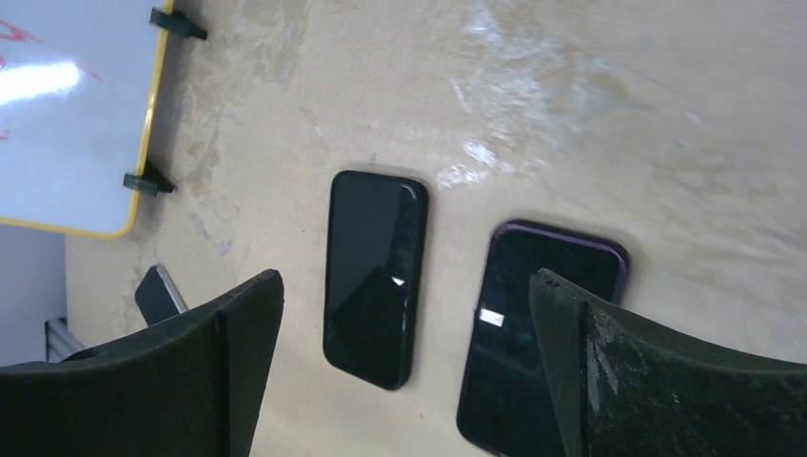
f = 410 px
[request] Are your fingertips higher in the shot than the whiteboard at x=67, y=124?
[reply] No.
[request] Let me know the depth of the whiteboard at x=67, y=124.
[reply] 35.4 cm.
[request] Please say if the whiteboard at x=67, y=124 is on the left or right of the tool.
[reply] Left.
